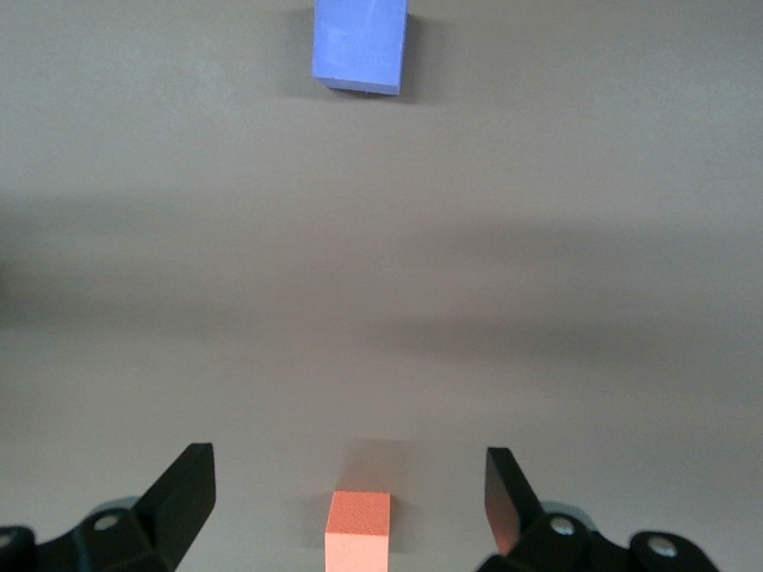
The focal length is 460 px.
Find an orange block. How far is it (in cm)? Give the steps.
Location: (358, 530)
Edges: (326, 530), (389, 530)
Apparent size = 389 - 326 = 63 px
Physical size ≈ 6.1 cm
Distance from the camera = focal length · physical size / apparent size = 460 · 6.1 / 63 = 44.5 cm
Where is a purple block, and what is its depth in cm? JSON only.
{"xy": [360, 45], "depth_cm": 30.9}
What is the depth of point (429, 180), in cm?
39.1
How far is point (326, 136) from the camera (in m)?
0.38
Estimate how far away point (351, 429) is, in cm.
46.7
